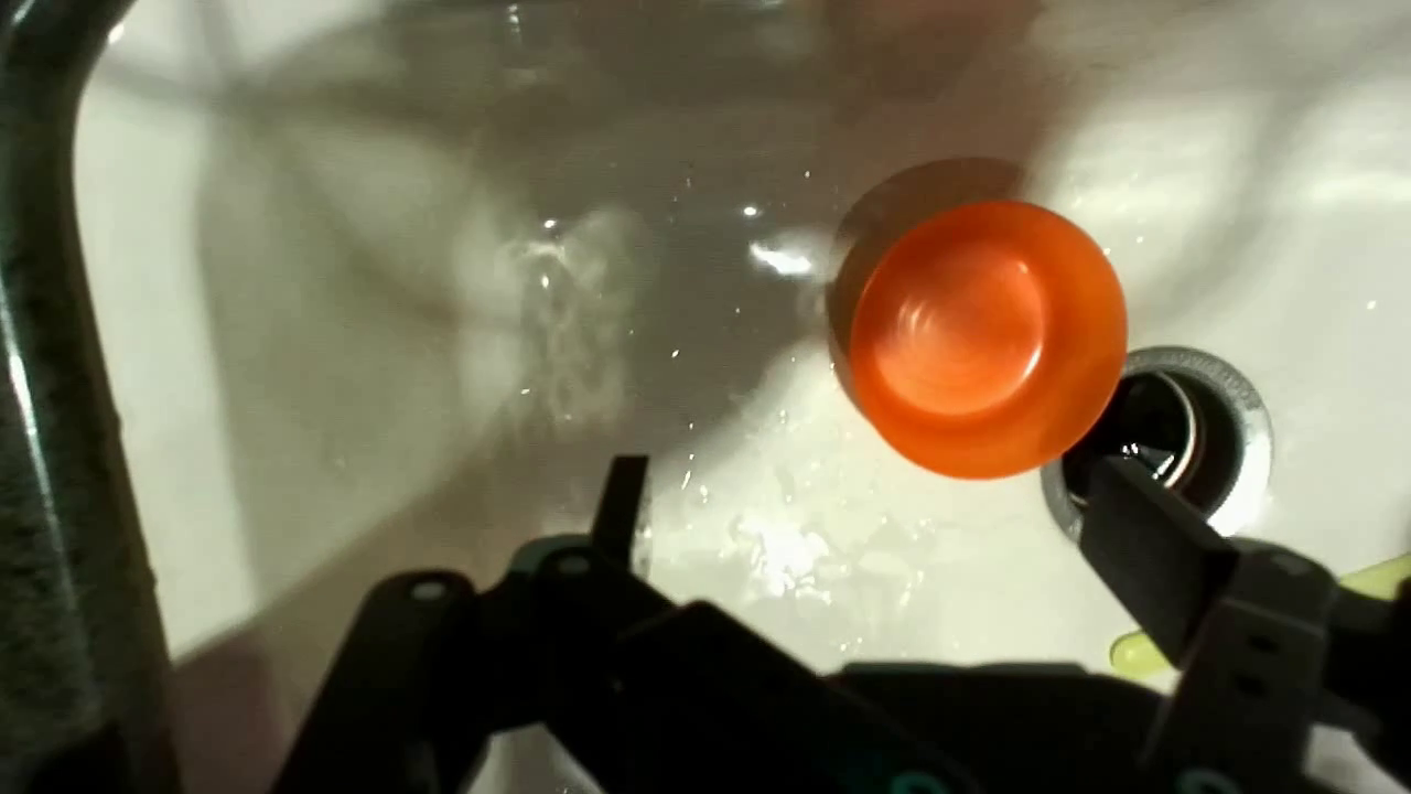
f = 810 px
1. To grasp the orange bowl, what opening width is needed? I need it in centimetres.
Approximately 11.9 cm
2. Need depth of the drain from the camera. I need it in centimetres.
Approximately 38.5 cm
